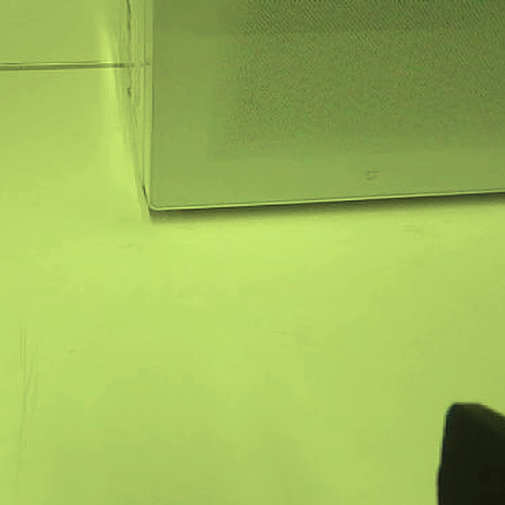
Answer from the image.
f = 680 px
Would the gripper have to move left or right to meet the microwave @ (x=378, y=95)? Right.
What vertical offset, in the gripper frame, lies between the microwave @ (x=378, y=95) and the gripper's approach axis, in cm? Up 3.7 cm.
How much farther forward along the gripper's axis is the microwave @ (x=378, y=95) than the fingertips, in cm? 38.7 cm.
